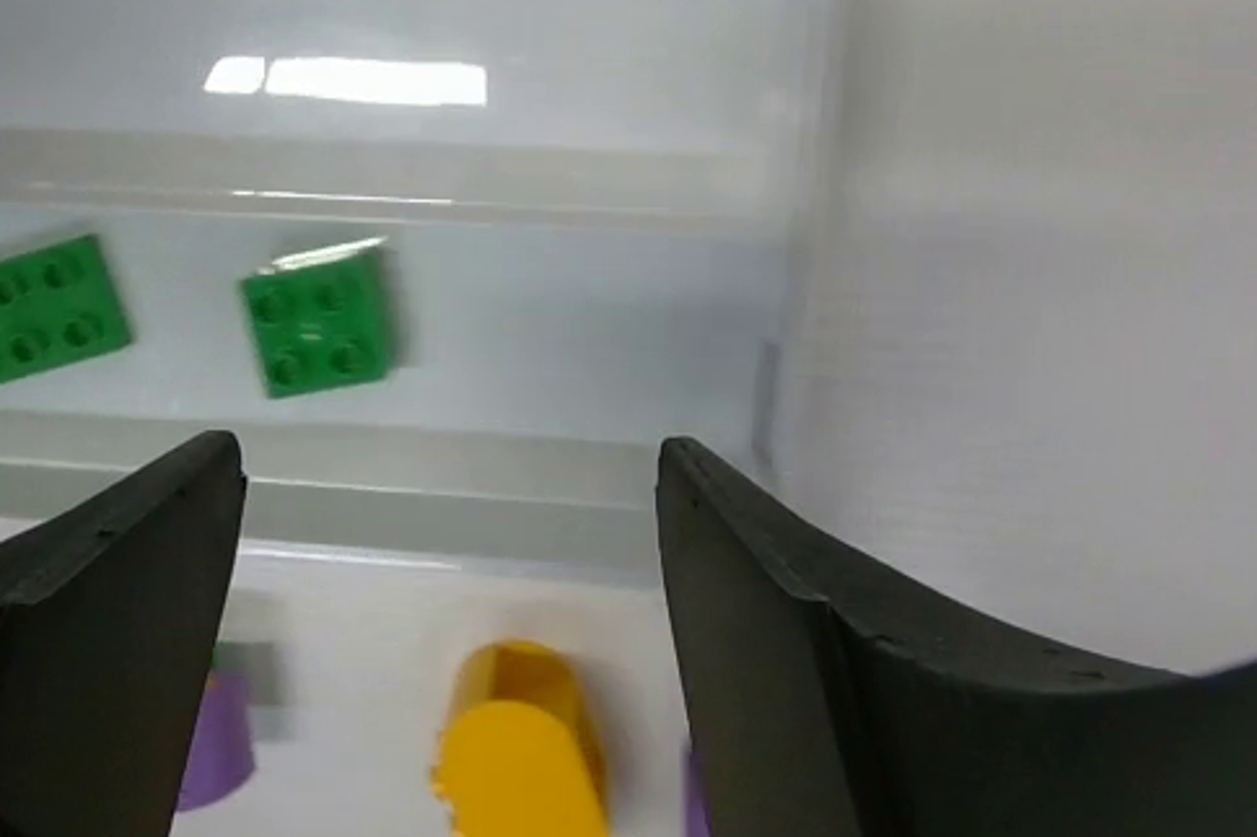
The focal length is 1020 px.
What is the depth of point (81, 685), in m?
0.09
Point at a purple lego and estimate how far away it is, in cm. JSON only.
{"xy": [221, 745], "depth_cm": 27.4}
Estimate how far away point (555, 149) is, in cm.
25.6
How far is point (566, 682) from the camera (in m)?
0.28
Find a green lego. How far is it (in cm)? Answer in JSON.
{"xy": [22, 317], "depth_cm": 26.9}
